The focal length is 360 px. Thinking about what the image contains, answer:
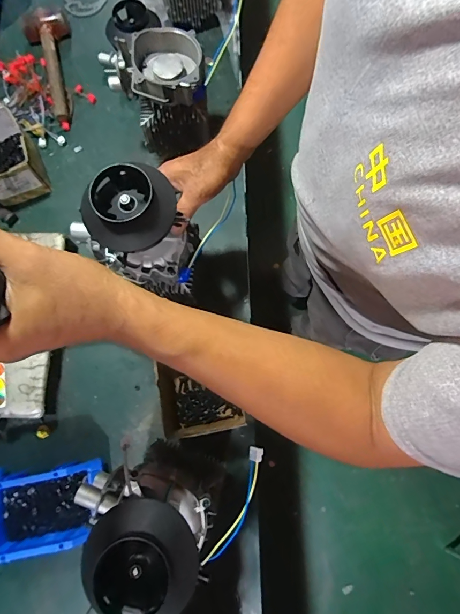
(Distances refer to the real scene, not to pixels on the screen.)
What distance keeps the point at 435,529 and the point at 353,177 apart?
4.867 feet

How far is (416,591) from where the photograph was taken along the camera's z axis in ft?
3.944

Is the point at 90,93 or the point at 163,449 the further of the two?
the point at 90,93

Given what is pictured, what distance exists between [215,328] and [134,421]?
45.7 centimetres

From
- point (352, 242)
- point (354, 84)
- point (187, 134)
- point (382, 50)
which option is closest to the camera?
point (382, 50)

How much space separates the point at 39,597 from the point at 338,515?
1.018 meters

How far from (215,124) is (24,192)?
0.427 metres

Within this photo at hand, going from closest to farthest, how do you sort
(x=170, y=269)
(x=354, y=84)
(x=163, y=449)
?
1. (x=354, y=84)
2. (x=170, y=269)
3. (x=163, y=449)

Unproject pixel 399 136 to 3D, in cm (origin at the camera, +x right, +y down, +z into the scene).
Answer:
(9.5, -9.6, 20.3)

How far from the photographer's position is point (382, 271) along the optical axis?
25.3cm

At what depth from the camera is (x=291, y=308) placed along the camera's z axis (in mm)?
1439

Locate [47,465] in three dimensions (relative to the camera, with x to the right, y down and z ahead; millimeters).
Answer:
(-330, 287, 644)

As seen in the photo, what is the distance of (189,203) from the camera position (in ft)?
1.558

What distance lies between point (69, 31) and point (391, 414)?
106.5 centimetres

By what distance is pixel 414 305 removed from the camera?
0.808 ft

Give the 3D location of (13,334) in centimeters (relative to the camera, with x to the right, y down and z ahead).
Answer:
(-13.6, 1.7, 22.4)

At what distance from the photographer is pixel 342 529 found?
4.179 ft

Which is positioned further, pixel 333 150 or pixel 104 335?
pixel 333 150

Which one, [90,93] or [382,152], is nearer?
[382,152]

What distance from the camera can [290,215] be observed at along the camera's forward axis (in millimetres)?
1458

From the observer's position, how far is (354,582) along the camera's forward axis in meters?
1.209

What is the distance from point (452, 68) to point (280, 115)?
0.315m

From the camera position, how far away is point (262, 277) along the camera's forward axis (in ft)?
4.768
